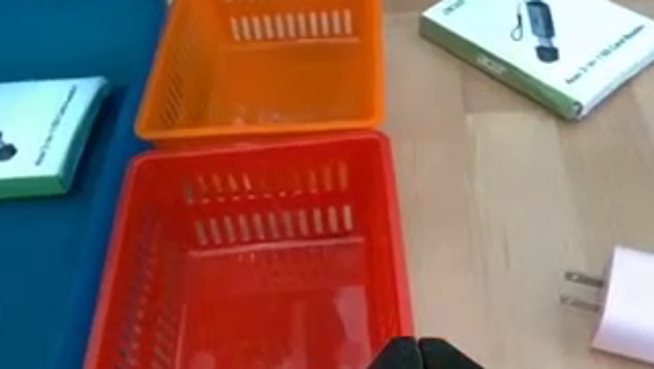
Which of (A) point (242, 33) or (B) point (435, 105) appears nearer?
(B) point (435, 105)

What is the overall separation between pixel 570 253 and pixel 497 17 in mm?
164

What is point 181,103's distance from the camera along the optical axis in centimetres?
34.3

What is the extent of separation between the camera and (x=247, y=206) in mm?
306

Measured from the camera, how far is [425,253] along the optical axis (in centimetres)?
30.6

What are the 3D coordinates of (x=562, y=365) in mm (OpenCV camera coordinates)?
(95, 73, 260)

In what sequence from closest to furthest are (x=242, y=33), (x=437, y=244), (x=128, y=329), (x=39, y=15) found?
(x=128, y=329), (x=437, y=244), (x=39, y=15), (x=242, y=33)

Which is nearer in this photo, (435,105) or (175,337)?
(175,337)

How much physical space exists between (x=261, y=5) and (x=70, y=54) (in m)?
0.116

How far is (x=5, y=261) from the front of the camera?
0.328 metres

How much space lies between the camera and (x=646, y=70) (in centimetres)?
37.8

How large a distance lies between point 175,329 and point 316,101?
16.1cm

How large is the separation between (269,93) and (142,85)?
7.6 cm

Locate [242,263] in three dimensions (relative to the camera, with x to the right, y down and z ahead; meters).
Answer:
(-0.039, 0.037, 0.311)

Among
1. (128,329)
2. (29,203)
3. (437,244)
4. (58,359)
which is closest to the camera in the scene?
(58,359)

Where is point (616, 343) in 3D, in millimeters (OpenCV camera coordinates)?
(113, 62, 252)

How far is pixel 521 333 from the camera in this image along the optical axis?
27.2 cm

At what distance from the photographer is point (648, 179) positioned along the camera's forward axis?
0.323 m

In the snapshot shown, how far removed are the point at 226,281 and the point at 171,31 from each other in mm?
132

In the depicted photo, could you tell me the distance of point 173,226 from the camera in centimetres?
30.6

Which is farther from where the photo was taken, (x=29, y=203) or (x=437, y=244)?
(x=29, y=203)

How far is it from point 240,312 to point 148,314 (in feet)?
0.139

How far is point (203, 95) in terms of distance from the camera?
377 millimetres
